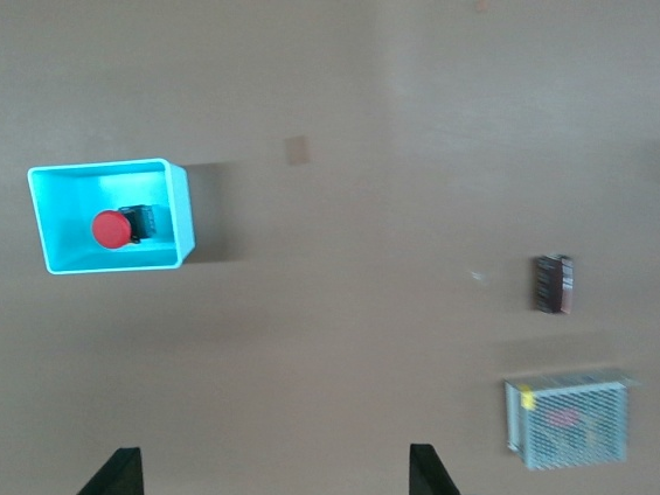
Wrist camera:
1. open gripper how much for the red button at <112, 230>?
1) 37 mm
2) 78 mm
1
